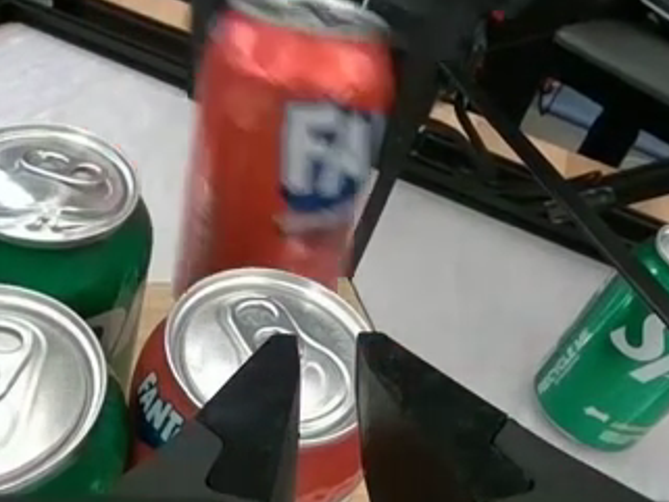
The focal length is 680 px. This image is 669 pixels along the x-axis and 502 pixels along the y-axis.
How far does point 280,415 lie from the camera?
0.075 m

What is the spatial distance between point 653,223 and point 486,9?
43.2 centimetres

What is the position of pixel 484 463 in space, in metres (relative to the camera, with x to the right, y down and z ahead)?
(0.014, 0.020, 0.066)

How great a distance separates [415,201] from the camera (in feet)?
1.771

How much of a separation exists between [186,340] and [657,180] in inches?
17.45

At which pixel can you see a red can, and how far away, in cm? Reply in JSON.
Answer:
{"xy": [207, 353], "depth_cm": 15.5}

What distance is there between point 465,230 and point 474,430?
0.464 m

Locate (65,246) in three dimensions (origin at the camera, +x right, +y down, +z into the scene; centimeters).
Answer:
(-6.9, -0.1, 16.7)

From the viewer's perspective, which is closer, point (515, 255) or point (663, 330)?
point (663, 330)

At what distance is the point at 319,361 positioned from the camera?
0.161 m

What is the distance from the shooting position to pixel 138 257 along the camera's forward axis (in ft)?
0.628

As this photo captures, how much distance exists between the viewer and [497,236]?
0.535m

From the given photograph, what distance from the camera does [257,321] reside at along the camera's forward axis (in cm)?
16.5

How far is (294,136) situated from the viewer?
0.198 m

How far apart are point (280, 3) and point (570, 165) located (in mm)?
506

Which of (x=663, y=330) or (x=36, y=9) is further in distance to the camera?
(x=36, y=9)

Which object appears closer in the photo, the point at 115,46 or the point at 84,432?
the point at 84,432

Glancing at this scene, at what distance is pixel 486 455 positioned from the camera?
6.8 cm
